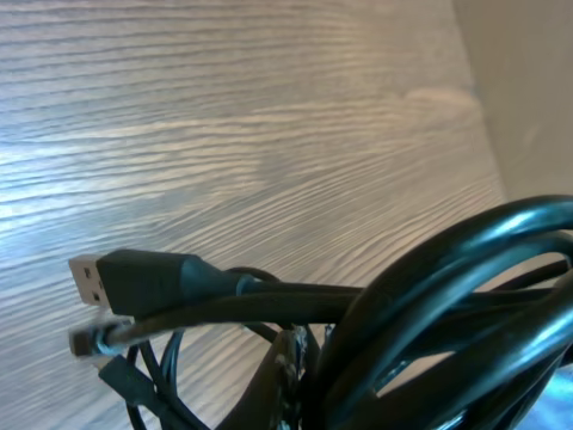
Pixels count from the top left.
Prompt: the camera and pixel (53,115) more than 40 centimeters apart?
Response: nope

Prompt: How far away does pixel (37,23) sit from the point where this was shot? Answer in a sentence.
Response: Pixel (37,23) appears at a camera distance of 26.8 centimeters.

Prompt: Distance of pixel (265,219) from camera < 20 centimeters?
Response: nope

Prompt: Determine the distance from pixel (260,258) to pixel (205,214). Answer in a sentence.
Response: The distance of pixel (260,258) from pixel (205,214) is about 6.3 centimeters.

Prompt: Assess if pixel (260,258) is at a larger distance from the camera than pixel (481,115).
Response: nope

Prompt: Depth difference? pixel (205,214) vs. pixel (159,319). Answer in a sentence.
Response: Relative to the camera, pixel (205,214) is deeper than pixel (159,319) by 20.9 centimeters.

